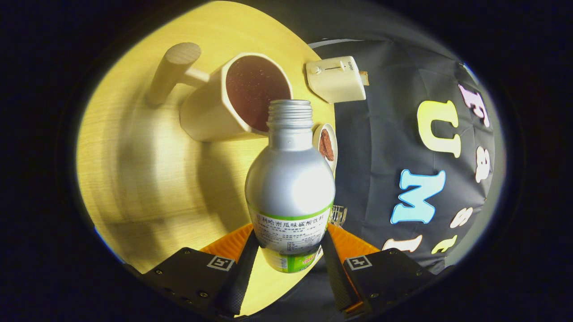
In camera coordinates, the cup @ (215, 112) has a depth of 8.6 centimetres.
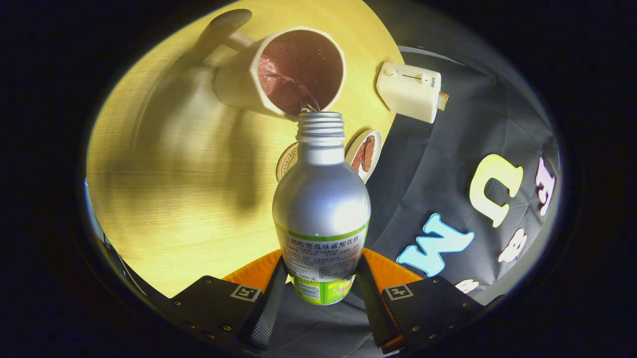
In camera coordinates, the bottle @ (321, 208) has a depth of 7.7 centimetres.
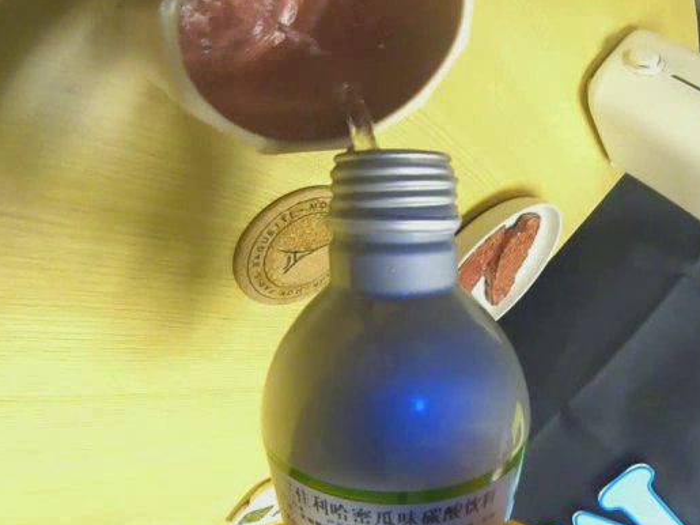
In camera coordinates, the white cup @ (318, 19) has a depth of 15.3 centimetres.
